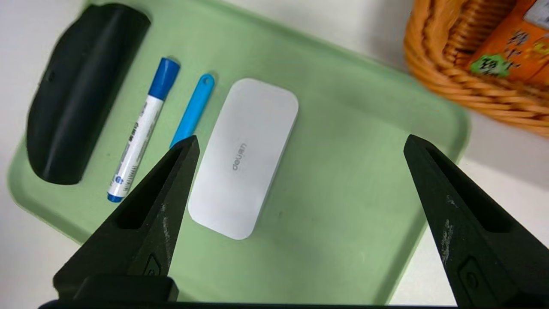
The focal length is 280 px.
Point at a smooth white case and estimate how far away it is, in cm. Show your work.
Position in the image: (252, 129)
Edge pixels: (214, 230), (269, 84)
Size in pixels = sqrt((269 - 214)^2 + (230 - 84)^2) = 156 px
True size ≈ 12.9 cm
Depth = focal length * true size / size in pixels = 280 * 12.9 / 156 = 23.2 cm
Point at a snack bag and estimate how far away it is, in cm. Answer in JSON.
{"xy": [511, 57], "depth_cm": 19.4}
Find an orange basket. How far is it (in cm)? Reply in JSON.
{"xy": [472, 20], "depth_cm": 22.5}
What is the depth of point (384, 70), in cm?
23.9
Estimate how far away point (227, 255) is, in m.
0.252
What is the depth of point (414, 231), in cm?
23.2
